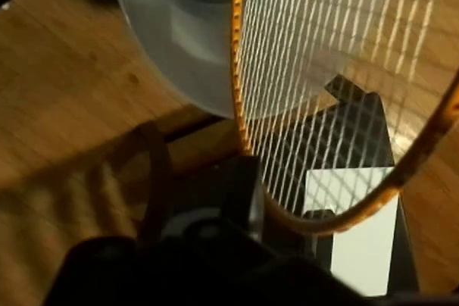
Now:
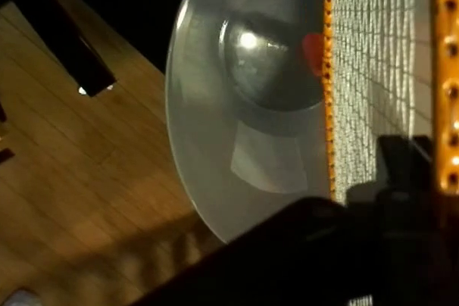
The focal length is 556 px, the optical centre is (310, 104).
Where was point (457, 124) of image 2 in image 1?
moved
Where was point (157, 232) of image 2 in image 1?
[69, 165]
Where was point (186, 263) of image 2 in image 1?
[103, 192]
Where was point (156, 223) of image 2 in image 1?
[67, 154]
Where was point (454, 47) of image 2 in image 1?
moved
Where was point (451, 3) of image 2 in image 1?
moved
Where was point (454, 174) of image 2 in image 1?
moved
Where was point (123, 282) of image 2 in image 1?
[35, 218]
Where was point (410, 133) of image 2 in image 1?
moved
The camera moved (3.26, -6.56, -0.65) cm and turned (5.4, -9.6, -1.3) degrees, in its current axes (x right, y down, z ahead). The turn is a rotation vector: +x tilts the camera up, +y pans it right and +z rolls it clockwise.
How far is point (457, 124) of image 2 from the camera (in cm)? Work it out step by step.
In image 1: it moved, so can't triangulate
Depth: about 12.1 cm
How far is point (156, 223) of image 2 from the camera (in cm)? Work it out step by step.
In image 1: (67, 154)
Lens distortion: small
Corrected for the turn = (67, 154) rotated by (-5.4, 9.6, 1.3) degrees = (168, 199)
Shift in y = 199 - 223 = -24 px
Pixels from centre = 199 - 104 = 95 px
Depth = (focal length * move down - pixels from centre * move ahead) / shift = (556 * (-6.56) - 95 * (-0.65)) / (-24) = (-3647.36 - (-61.75)) / (-24) = -3585.61 / (-24) = 149.4 cm
